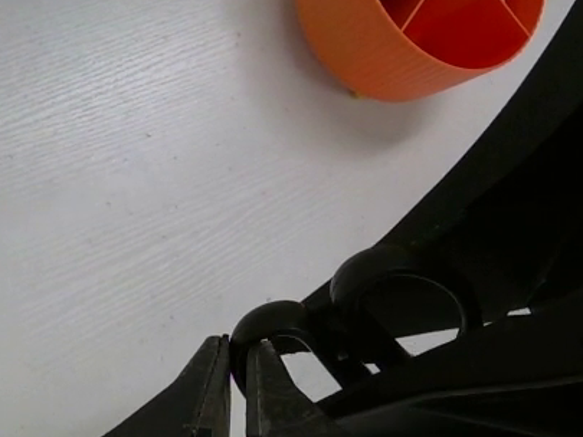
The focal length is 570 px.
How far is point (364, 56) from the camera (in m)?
0.34
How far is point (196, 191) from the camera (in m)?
0.36
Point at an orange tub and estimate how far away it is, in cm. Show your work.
Location: (448, 22)
Edge pixels: (300, 17), (539, 17)
Size in the image = 539 - 300 = 239 px
Real size ≈ 15.1 cm
Distance from the camera = focal length · real size / size in the image = 570 · 15.1 / 239 = 36.0 cm
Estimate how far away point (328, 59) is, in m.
0.37
